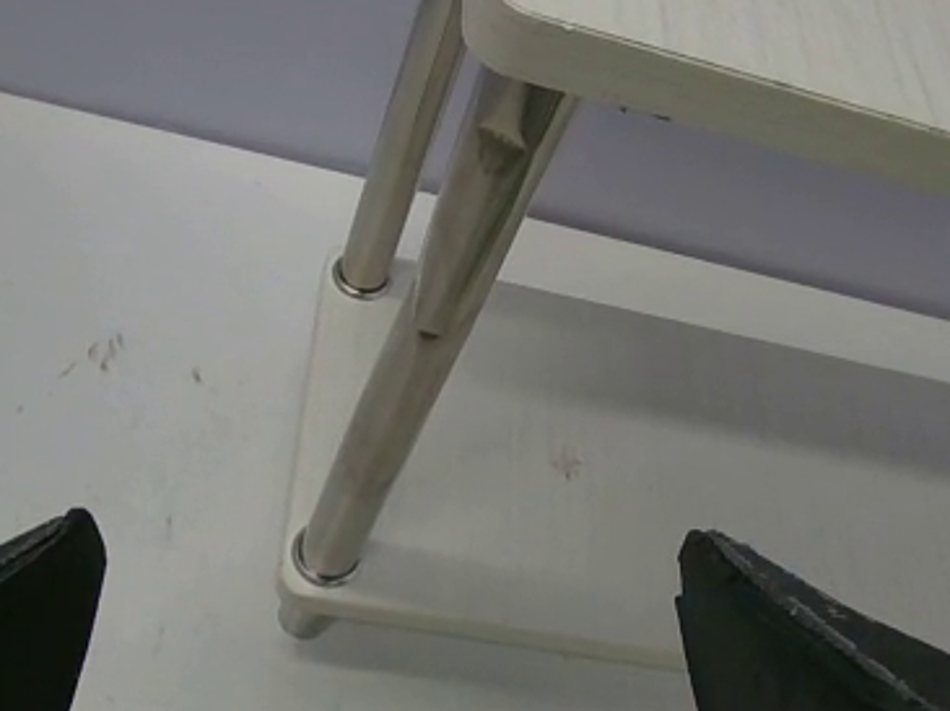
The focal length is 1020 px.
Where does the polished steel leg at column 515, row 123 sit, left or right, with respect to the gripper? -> right
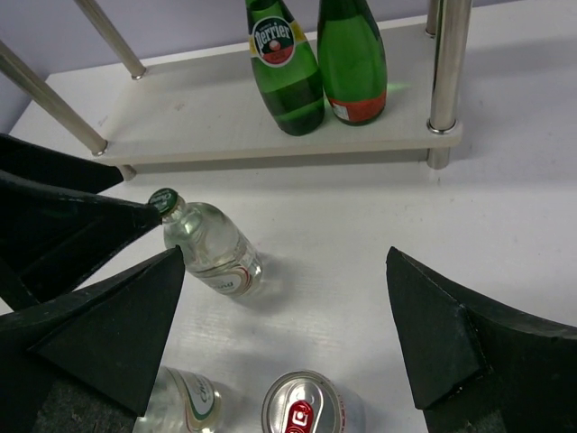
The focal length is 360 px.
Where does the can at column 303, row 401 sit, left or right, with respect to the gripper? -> right
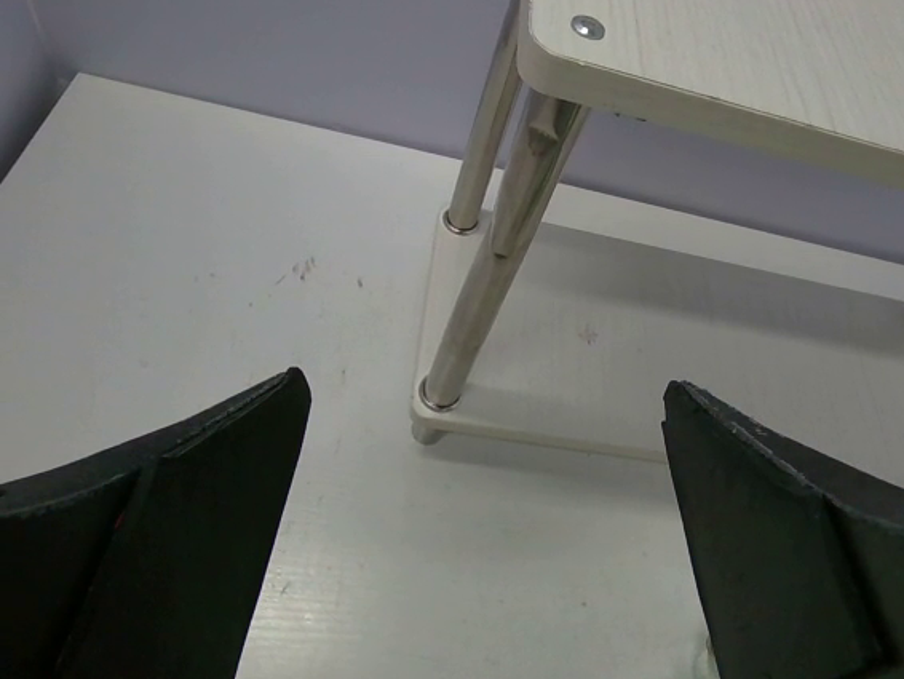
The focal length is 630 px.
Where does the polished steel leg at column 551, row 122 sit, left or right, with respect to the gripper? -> right
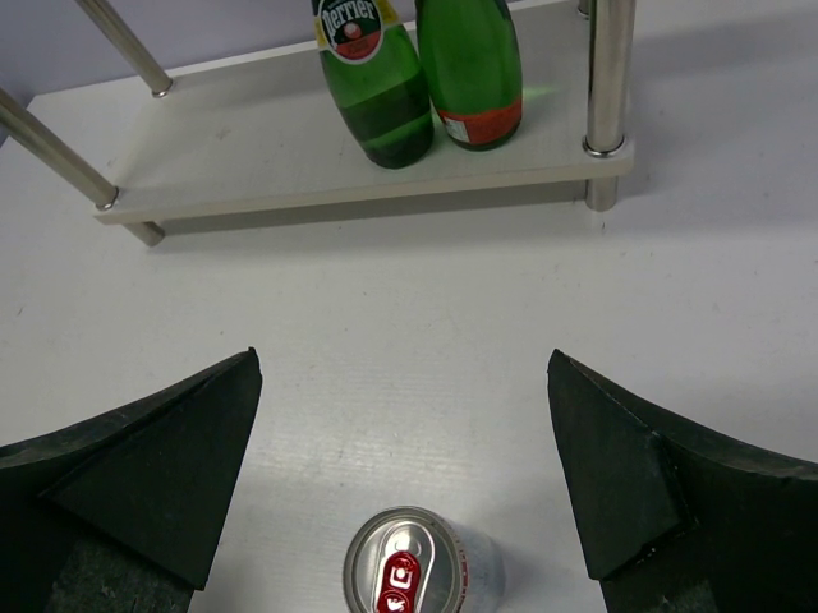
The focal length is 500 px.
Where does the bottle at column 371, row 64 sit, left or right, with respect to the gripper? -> left
